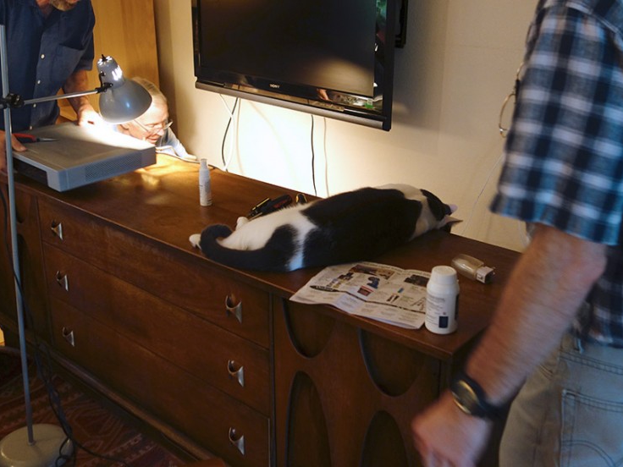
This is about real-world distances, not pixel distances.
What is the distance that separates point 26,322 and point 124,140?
71 cm

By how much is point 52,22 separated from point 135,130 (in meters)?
0.54

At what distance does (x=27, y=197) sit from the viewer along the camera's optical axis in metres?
2.22

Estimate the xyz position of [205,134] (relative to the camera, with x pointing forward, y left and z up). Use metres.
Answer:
(3.23, 0.45, 0.42)

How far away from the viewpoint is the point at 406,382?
1405 millimetres

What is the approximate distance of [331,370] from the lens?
1521 mm

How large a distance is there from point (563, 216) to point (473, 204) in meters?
1.52

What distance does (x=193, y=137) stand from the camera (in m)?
3.29

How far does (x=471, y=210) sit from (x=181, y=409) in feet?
3.46

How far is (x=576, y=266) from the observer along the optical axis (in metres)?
0.83

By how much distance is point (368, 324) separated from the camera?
1.36m

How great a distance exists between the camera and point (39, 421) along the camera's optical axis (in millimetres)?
2281

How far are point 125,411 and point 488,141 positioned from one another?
4.33 feet

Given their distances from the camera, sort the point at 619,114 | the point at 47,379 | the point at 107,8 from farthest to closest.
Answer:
the point at 107,8 > the point at 47,379 > the point at 619,114

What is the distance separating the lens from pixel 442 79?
2.26 m

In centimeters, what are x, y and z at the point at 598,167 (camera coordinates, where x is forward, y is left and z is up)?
(79, -30, 7)

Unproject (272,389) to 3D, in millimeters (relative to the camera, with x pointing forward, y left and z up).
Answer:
(1666, 85, -346)

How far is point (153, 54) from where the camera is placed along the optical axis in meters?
3.16

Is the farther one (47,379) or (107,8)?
(107,8)

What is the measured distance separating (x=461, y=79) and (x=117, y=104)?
3.28 ft

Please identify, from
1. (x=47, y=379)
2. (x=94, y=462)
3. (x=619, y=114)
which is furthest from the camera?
(x=47, y=379)

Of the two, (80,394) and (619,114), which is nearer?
(619,114)
